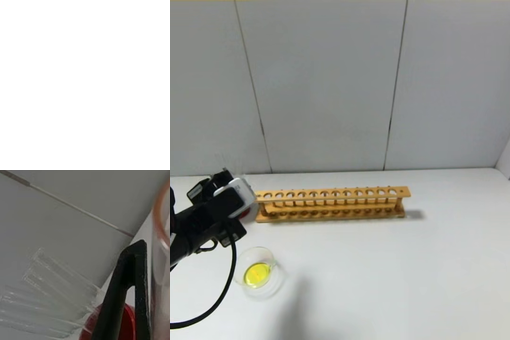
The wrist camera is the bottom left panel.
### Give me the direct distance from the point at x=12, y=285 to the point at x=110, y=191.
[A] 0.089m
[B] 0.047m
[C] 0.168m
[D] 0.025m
[C] 0.168m

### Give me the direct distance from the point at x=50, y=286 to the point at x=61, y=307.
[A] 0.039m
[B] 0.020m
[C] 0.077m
[A] 0.039m

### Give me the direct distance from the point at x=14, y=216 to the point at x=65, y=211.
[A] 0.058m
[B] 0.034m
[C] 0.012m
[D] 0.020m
[A] 0.058m

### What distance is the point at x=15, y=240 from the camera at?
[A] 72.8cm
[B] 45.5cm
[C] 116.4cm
[B] 45.5cm

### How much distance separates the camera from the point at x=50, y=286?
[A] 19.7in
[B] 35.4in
[A] 19.7in

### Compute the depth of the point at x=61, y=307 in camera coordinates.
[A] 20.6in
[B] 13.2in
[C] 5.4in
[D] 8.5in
[A] 20.6in

